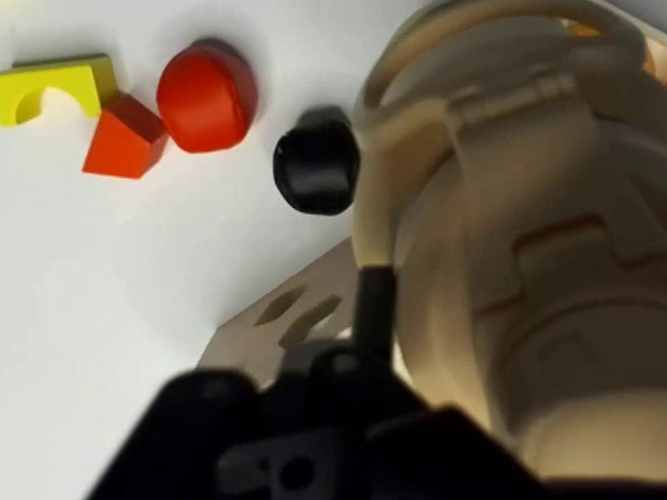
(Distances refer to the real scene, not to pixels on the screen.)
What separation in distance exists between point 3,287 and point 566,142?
0.51 meters

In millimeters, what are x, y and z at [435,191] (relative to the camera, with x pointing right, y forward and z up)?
(20, 154, 12)

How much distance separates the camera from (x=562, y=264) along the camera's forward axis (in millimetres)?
130

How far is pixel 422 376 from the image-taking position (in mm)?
158

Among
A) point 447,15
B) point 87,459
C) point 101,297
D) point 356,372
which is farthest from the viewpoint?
point 87,459

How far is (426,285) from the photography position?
0.15m

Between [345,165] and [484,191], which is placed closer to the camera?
[484,191]

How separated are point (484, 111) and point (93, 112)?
1.245ft

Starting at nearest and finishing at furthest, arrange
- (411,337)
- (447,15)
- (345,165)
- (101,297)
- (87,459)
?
(411,337), (447,15), (345,165), (101,297), (87,459)

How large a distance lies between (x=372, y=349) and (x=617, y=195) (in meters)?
0.05

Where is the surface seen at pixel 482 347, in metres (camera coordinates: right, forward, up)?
(0.026, 0.135, -0.017)

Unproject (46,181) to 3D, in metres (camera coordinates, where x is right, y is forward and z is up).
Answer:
(-0.184, 0.532, 0.045)

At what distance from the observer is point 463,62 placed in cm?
16.4

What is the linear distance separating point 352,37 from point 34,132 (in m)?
0.21

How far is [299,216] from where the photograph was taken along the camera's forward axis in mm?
511

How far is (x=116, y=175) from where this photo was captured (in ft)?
1.58

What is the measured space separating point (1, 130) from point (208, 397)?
46.3 cm

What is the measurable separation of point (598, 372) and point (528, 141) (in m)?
0.04

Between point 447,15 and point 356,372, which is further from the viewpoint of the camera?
point 447,15

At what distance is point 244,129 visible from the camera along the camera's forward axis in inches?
18.18

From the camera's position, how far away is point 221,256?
534mm

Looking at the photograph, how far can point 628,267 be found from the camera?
0.419 ft

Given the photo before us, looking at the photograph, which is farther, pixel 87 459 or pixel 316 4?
pixel 87 459
